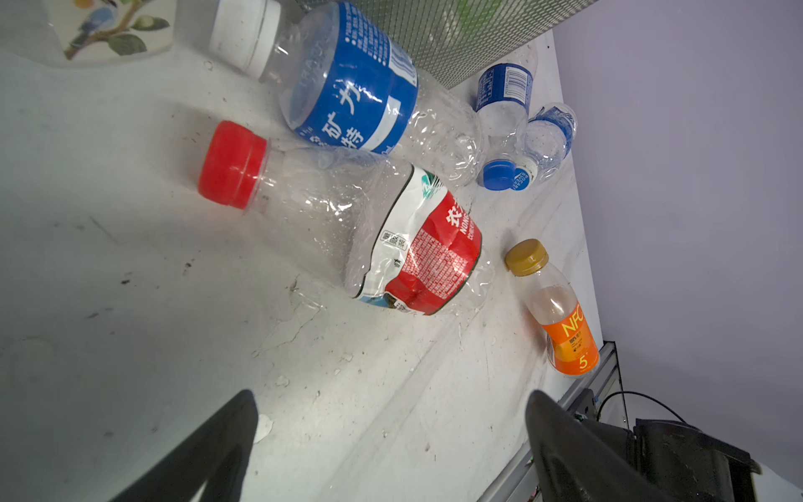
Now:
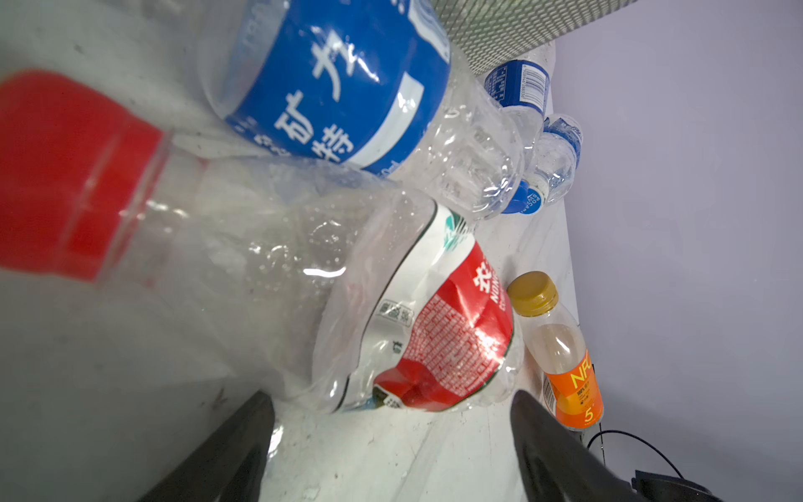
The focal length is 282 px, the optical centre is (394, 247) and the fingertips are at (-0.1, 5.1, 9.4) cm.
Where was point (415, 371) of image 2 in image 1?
[412, 282]
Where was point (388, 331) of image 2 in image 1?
[390, 252]
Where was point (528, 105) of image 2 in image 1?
[511, 99]
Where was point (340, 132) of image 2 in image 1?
[355, 131]
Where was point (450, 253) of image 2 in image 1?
[429, 201]
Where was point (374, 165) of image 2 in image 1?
[376, 148]
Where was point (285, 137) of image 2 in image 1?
[326, 136]
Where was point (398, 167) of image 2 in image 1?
[392, 149]
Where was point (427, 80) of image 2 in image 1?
[402, 98]
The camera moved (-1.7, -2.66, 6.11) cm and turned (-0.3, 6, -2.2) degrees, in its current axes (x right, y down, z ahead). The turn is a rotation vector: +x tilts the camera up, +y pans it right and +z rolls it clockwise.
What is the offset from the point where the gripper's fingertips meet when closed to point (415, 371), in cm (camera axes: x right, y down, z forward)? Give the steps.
Match in image 1: (412, 282)
Lens distortion: small
Corrected for the turn = (412, 282) rotated by (0.3, -6, 2.2) degrees = (381, 281)
Disparity in y = 281 - 371 = -90 px
Pixels from centre = 281 - 247 = 34 px
Depth = (focal length * move down - pixels from centre * move ahead) / disparity = (282 * (-2.66) - 34 * 6.11) / (-90) = (-750.12 - 207.74) / (-90) = -957.86 / (-90) = 10.6 cm
Right of the camera ≈ 0.8 cm
Down from the camera ≈ 4.4 cm
Offset = (right, down, depth) - fingertips = (0.8, 4.4, 10.6) - (-0.1, 5.1, 9.4) = (0.9, -0.7, 1.2) cm
Between the fingers? maybe
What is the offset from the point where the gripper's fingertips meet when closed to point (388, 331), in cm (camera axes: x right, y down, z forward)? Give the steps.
Match in image 1: (390, 252)
Lens distortion: small
Corrected for the turn = (390, 252) rotated by (0.3, -6, 2.2) degrees = (360, 250)
Disparity in y = 250 - 331 = -81 px
Pixels from centre = 250 - 247 = 3 px
Depth = (focal length * move down - pixels from centre * move ahead) / disparity = (282 * (-2.66) - 3 * 6.11) / (-81) = (-750.12 - 18.33) / (-81) = -768.45 / (-81) = 9.5 cm
Right of the camera ≈ -0.2 cm
Down from the camera ≈ 2.6 cm
Offset = (right, down, depth) - fingertips = (-0.2, 2.6, 9.5) - (-0.1, 5.1, 9.4) = (-0.1, -2.5, 0.1) cm
Between the fingers? no
